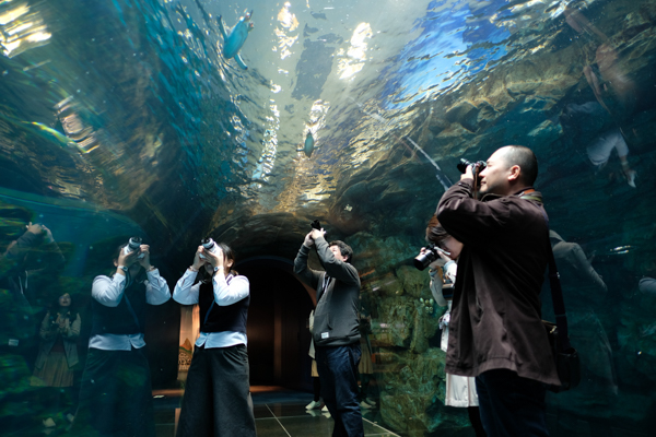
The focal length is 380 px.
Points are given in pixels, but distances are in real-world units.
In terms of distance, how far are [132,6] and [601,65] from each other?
15.8 ft

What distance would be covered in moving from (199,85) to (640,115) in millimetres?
5031

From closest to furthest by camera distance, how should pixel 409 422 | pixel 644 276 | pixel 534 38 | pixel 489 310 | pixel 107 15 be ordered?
pixel 489 310
pixel 107 15
pixel 644 276
pixel 534 38
pixel 409 422

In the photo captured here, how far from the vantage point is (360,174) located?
7363mm

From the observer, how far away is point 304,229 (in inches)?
372

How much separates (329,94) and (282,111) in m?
0.80

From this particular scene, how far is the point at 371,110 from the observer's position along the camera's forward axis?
20.4 feet

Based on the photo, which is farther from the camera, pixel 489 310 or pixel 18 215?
pixel 18 215

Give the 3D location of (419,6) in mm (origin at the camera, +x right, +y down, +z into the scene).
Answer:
(1177, -2743, 4840)

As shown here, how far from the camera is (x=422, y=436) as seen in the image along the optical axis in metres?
5.39

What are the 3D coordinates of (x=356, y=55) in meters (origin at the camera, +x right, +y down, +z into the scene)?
(0.42, -2.35, 5.39)

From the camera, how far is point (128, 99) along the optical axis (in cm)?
362

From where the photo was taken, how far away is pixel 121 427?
10.5ft

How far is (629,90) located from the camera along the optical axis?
3963mm

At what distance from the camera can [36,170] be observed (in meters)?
2.65

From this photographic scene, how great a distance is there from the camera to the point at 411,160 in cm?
648

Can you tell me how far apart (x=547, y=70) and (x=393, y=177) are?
2.93 m

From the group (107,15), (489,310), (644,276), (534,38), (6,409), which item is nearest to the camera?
(489,310)

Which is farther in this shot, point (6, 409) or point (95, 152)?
point (95, 152)

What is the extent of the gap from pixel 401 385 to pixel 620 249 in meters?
3.88

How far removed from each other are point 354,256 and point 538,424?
23.4 ft

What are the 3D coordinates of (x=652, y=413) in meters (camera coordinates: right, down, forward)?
(2.99, 1.80, 3.46)
